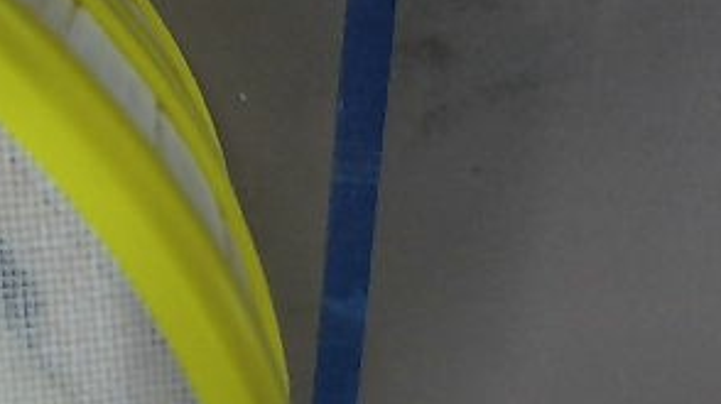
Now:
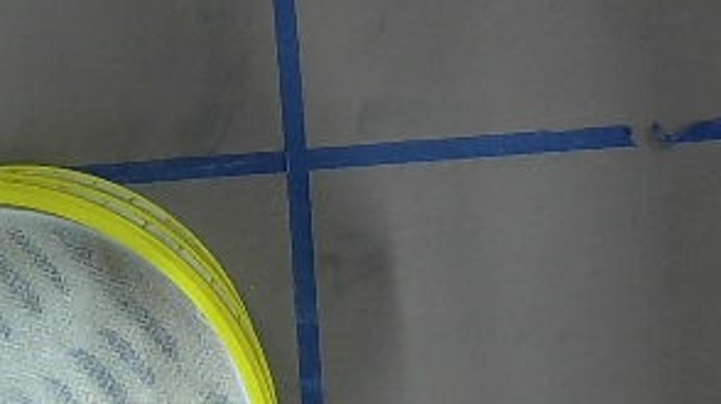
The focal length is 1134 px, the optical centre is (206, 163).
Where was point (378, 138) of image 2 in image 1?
out of view
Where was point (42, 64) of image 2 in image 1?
out of view
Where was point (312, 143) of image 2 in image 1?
out of view
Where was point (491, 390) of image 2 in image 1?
[708, 351]
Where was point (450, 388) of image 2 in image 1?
[626, 339]
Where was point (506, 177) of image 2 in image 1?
out of view
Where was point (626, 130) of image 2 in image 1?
out of view
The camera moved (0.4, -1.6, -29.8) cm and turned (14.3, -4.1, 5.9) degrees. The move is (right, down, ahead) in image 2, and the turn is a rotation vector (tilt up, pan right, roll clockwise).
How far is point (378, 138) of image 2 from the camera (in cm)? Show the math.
Same point in image 1: out of view, so can't triangulate
Depth by eye ≈ 52.1 cm
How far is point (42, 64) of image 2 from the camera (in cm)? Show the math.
Same point in image 1: out of view, so can't triangulate
Depth by eye ≈ 51.9 cm
